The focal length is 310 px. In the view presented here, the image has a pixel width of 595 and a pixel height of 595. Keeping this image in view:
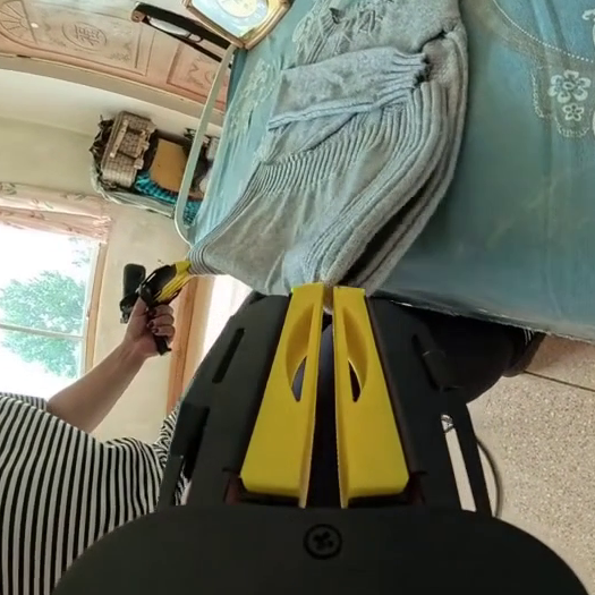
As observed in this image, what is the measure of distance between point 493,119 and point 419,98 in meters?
0.084

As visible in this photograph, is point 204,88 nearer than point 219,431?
No

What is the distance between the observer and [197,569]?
0.040 meters

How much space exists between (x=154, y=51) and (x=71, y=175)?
65.81 inches

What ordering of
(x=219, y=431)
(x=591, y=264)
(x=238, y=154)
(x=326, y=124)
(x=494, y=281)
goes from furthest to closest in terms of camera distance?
(x=238, y=154) > (x=326, y=124) > (x=494, y=281) > (x=591, y=264) > (x=219, y=431)

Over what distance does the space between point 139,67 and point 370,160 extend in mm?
2022

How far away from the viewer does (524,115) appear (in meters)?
0.194

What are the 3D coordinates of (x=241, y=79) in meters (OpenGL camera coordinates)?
(-0.226, 0.825, -1.037)

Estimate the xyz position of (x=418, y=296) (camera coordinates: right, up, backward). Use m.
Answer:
(0.149, 0.002, -0.371)

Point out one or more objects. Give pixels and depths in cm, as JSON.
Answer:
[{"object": "sweater", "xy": [349, 170], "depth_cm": 36.8}]

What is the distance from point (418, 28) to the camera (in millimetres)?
279

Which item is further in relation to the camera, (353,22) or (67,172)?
(67,172)

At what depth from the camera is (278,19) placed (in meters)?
0.840

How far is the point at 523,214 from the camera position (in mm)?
193

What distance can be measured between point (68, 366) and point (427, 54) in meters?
3.741

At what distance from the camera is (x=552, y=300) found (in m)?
0.194

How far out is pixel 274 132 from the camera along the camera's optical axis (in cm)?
62.0

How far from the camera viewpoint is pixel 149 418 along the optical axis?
314.3 centimetres
